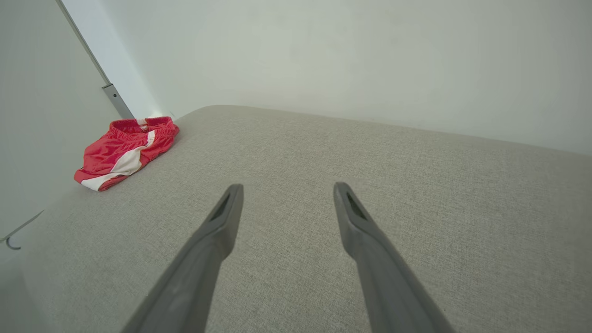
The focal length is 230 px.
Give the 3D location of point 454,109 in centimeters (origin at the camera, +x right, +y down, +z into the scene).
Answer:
(31.8, -14.8, 45.1)

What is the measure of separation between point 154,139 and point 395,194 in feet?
1.382

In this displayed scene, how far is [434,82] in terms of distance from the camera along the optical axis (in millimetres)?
441

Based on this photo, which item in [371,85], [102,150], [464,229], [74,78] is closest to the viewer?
[464,229]

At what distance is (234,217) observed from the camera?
9.2cm

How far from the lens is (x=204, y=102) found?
84.8cm

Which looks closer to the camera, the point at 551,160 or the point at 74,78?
the point at 551,160

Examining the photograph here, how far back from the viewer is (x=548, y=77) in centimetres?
34.7

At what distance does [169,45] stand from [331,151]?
76.7cm

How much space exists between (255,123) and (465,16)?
0.402 metres

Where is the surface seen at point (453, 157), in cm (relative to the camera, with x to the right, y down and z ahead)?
(20.4, -3.4, 29.2)

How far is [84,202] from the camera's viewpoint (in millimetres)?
364

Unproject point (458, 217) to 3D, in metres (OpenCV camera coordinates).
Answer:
(0.158, 0.033, 0.220)

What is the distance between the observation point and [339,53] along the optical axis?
1.634 ft

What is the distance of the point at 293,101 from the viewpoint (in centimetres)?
63.8

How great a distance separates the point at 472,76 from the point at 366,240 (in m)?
0.488

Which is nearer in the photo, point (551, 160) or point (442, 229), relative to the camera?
point (442, 229)

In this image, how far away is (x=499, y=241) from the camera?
0.195 m

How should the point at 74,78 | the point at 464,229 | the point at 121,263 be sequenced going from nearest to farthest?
1. the point at 464,229
2. the point at 121,263
3. the point at 74,78

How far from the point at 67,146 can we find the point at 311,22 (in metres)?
0.980

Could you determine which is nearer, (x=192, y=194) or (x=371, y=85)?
(x=192, y=194)

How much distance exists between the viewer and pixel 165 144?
16.70 inches

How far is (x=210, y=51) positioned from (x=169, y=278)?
781 mm
